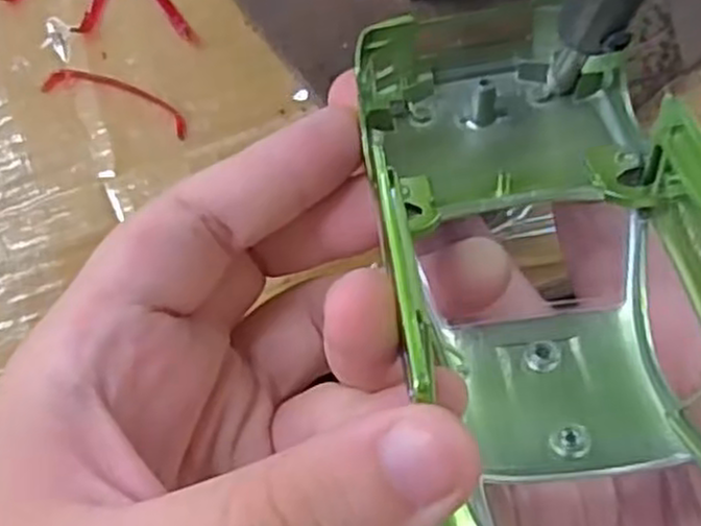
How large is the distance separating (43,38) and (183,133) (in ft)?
0.170

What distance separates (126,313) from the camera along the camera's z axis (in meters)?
0.137

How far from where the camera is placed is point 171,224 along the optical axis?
149mm

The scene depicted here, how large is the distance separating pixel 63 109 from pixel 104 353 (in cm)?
12.4

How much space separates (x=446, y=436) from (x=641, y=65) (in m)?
0.160

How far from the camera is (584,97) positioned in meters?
0.172

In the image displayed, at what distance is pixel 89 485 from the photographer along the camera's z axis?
0.121m

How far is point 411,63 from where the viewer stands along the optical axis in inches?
6.80

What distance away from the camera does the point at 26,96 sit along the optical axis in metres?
0.229

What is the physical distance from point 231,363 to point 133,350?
2.9cm

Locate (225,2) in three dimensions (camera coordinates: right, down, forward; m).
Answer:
(-0.039, -0.077, 0.236)

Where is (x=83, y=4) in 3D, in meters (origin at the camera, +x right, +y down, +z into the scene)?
(-0.081, -0.077, 0.233)

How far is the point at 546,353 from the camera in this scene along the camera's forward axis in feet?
0.487

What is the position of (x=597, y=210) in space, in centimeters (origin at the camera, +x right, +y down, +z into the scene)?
(4.5, -0.9, 15.5)

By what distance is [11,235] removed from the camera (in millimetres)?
222

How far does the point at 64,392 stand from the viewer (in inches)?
5.01
